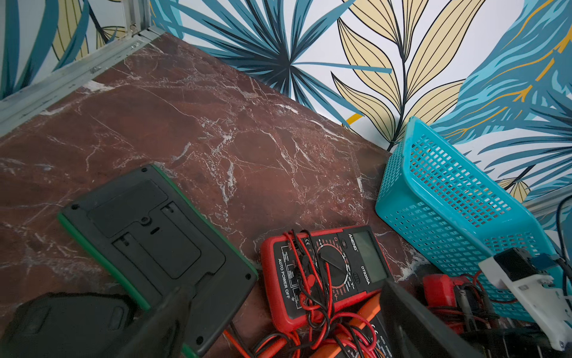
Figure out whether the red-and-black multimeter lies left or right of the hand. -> right
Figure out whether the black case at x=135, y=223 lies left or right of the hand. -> left
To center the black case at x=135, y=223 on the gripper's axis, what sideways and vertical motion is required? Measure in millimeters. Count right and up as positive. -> [-137, -29]
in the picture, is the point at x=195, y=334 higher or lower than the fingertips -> lower
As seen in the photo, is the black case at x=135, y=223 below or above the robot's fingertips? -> above
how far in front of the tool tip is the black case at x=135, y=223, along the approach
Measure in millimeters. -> 84
